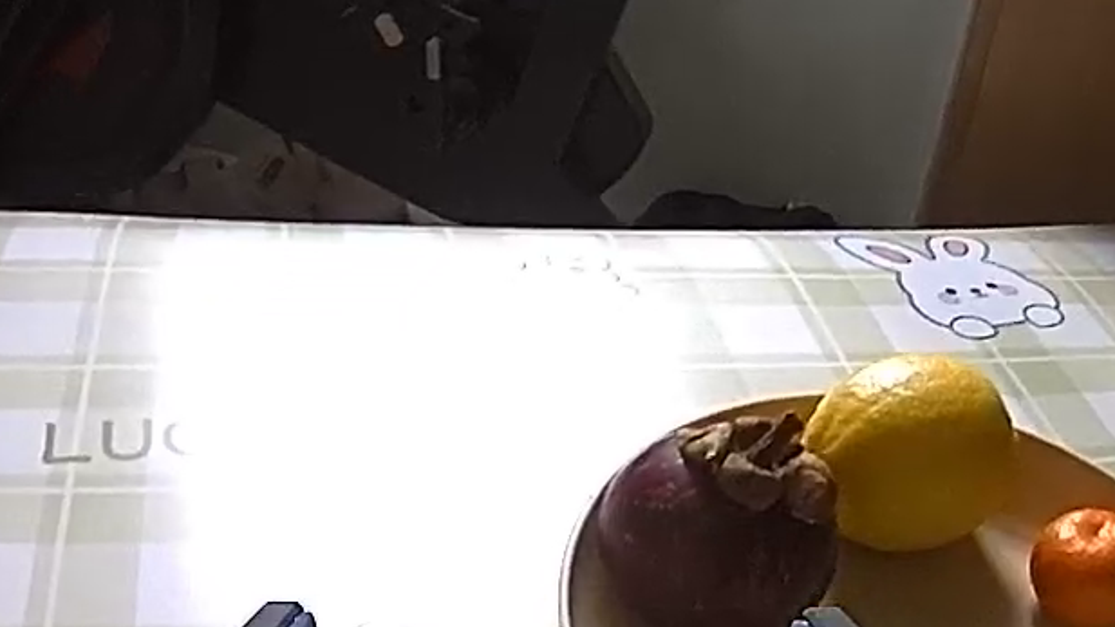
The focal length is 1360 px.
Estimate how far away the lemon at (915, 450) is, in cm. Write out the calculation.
Physical size ~ 5.6 cm
Endpoints: (879, 360), (951, 541)
Apparent size = sqrt((951 - 879)**2 + (541 - 360)**2) = 195 px
Depth = focal length * physical size / apparent size = 1360 * 5.6 / 195 = 39.1 cm
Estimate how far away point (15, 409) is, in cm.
40.2
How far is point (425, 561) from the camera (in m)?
0.371
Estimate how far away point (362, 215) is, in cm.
132.9
